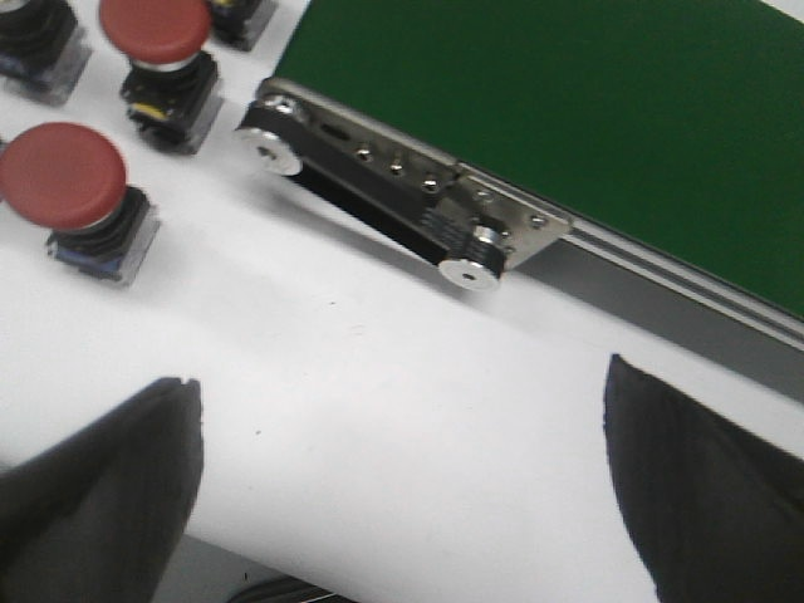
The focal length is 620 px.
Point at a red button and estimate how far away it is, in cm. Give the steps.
Location: (63, 175)
Edges: (63, 123), (63, 230)
Span in pixels = 230 - 123 = 107 px
Real span ≈ 3.8 cm
Distance = focal length × real span / span in pixels = 620 × 3.8 / 107 = 22.0 cm
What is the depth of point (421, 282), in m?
0.301
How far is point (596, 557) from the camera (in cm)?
28.2
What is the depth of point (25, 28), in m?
0.253
